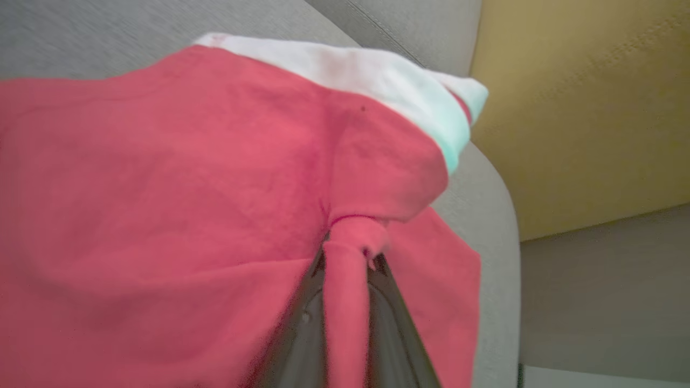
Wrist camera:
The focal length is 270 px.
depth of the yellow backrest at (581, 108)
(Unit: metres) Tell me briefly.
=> The yellow backrest at (581, 108) appears at a camera distance of 0.314 metres.
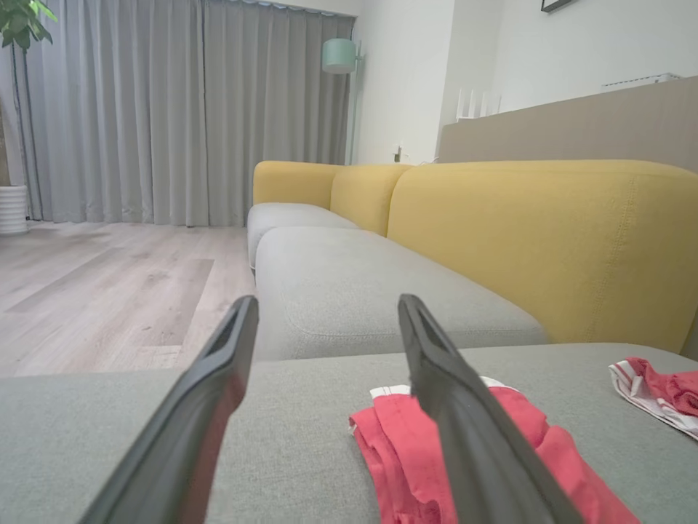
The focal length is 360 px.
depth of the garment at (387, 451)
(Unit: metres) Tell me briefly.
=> The garment at (387, 451) appears at a camera distance of 0.229 metres.
